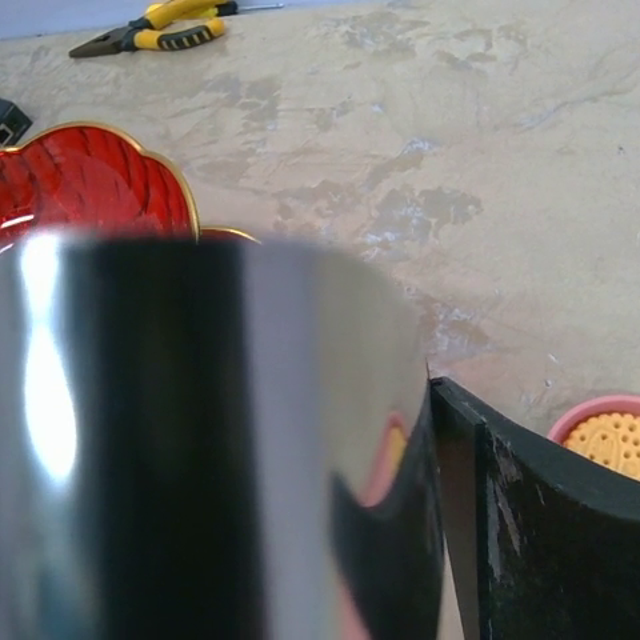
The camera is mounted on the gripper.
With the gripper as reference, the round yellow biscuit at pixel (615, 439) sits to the right.
